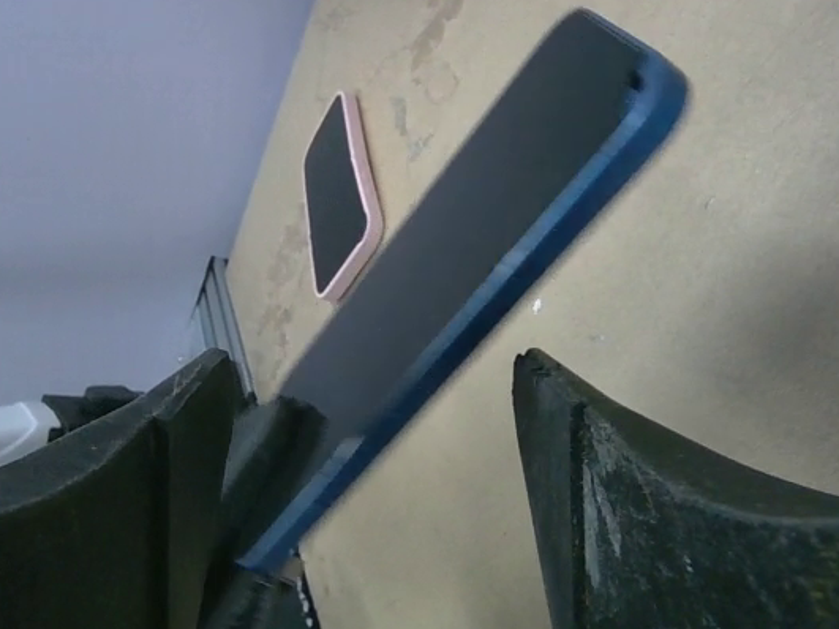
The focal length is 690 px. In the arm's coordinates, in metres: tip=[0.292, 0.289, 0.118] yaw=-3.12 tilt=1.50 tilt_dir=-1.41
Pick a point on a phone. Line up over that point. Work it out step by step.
Phone: at (579, 120)
Going straight down, the gripper lands at: (376, 361)
Gap right in the picture ≈ 0.059 m
Gap up in the picture ≈ 0.025 m
Picture right, in the arm's axes = (cos(yaw), sin(yaw)) = (cos(-3.12), sin(-3.12)) = (-1.000, -0.022)
Picture up, in the arm's axes = (-sin(yaw), cos(yaw)) = (0.022, -1.000)
Move = gap right × picture right + gap up × picture up = 0.059 × (-1.000, -0.022) + 0.025 × (0.022, -1.000) = (-0.058, -0.026) m
Goal = tip + move = (0.292, 0.289) + (-0.058, -0.026) = (0.234, 0.263) m
Distance to move = √((-0.058)² + (-0.026)²) = 0.064 m
Already lined up (within 0.02 m)? 0.064 ≥ 0.02, so no
